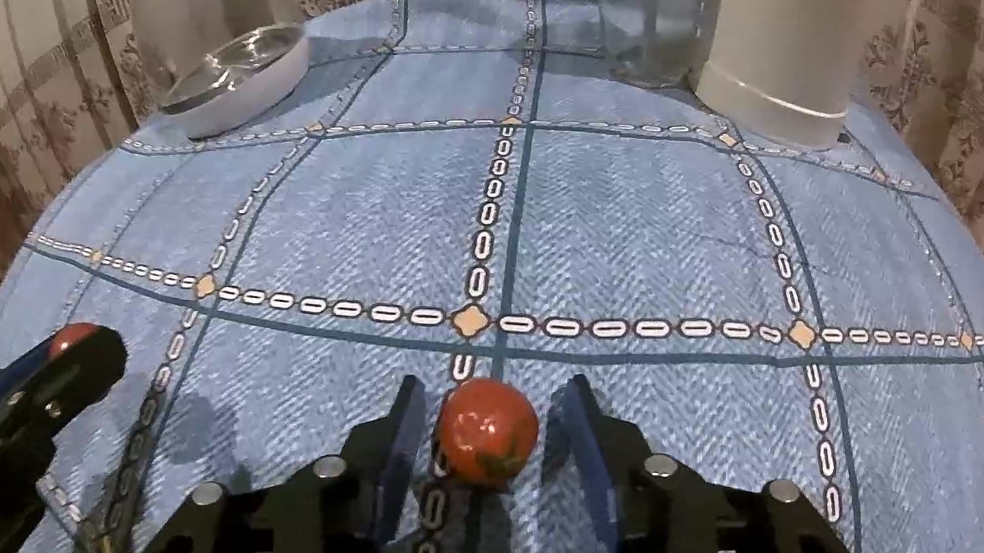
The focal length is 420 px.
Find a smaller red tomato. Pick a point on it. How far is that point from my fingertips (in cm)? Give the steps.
Where the fingertips would meet: at (494, 397), depth ≈ 12.9 cm
Smaller red tomato: at (489, 436), depth ≈ 9.9 cm
Forward = object depth - fingertip depth = 9.9 - 12.9 = -3.0 cm
Right of the fingertips ≈ -0.1 cm
Down from the fingertips ≈ 0.2 cm
Straight-line distance = sqrt(forward^2 + right^2 + down^2) = sqrt((-3.0)^2 + (-0.1)^2 + 0.2^2) = 3.0 cm
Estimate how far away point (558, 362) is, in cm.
13.2
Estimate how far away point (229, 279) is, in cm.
16.6
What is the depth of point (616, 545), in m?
0.061
